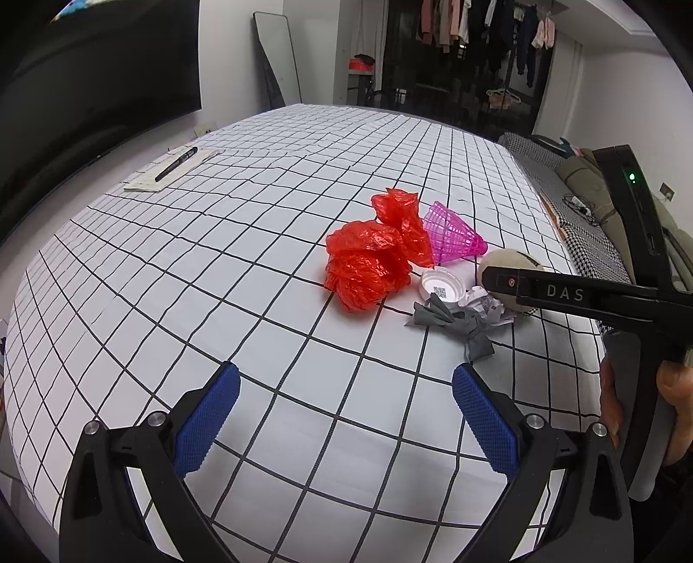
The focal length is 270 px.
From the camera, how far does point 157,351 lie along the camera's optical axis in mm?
156

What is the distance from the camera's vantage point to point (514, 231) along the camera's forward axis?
0.302 metres

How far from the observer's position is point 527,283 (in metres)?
0.116

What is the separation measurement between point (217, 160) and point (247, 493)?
48.9cm

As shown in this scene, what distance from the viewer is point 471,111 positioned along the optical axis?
8.467 feet

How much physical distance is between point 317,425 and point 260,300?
10.4 centimetres

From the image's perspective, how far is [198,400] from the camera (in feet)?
0.249

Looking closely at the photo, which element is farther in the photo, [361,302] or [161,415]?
[361,302]

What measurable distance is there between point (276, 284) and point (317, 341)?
0.062 metres

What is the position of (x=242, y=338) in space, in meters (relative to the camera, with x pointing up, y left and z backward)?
(-0.033, 0.073, -0.172)

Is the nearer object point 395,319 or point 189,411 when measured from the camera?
point 189,411

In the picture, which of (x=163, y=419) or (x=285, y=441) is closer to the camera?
(x=163, y=419)

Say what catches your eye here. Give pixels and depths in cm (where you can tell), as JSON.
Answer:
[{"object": "clear round lid", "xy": [442, 283]}, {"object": "grey scrap", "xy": [454, 322], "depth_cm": 17.9}, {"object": "pink plastic shuttlecock", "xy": [450, 236], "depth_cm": 22.2}, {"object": "beige fuzzy pouch", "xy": [498, 260], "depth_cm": 18.8}, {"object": "crumpled red plastic bag", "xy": [372, 264], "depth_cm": 17.8}]

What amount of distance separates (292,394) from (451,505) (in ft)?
0.389

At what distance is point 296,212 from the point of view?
0.282 metres

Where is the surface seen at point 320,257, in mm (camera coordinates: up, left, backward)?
(29, 24, -235)

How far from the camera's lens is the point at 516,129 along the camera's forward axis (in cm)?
248.6

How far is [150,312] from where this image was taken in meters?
0.177
